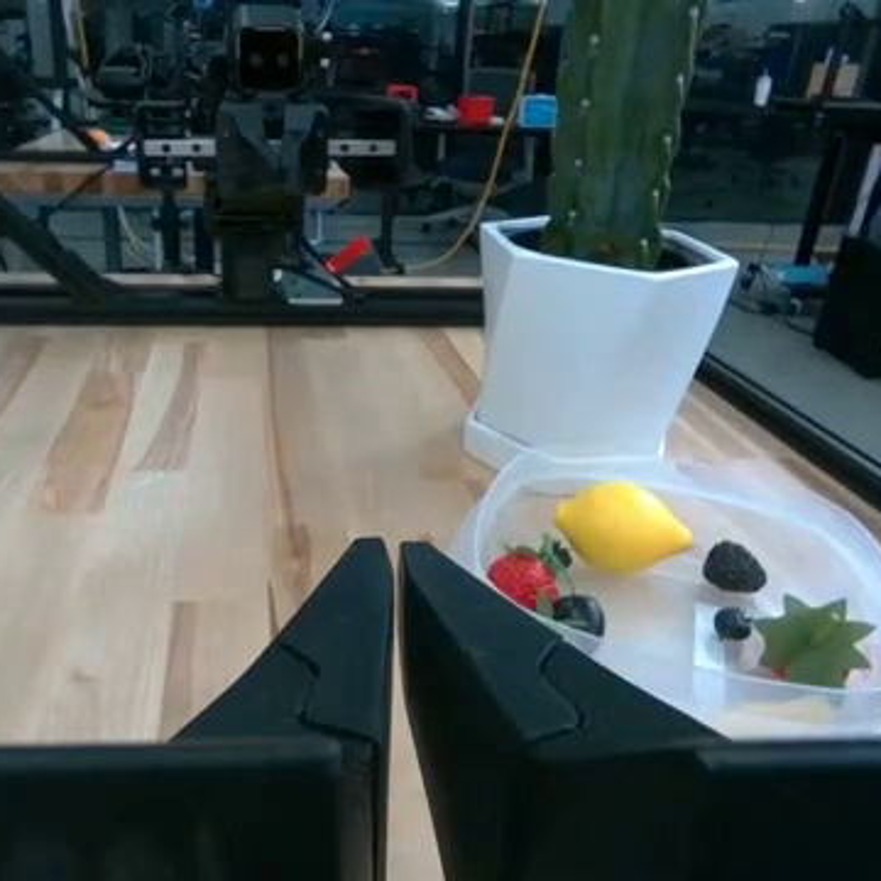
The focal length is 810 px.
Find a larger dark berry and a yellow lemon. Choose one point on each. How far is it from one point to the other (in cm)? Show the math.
Larger dark berry: pixel (735, 571), depth: about 37.3 cm
Yellow lemon: pixel (620, 527), depth: about 38.7 cm
Difference across the image: about 5.3 cm
Depth difference = 38.7 - 37.3 = 1.4 cm
Total distance = sqrt(difference across the image^2 + depth difference^2) = sqrt(5.3^2 + 1.4^2) = 5.5 cm
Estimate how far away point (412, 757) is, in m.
0.291
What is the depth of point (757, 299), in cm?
398.6
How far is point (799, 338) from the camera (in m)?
3.623
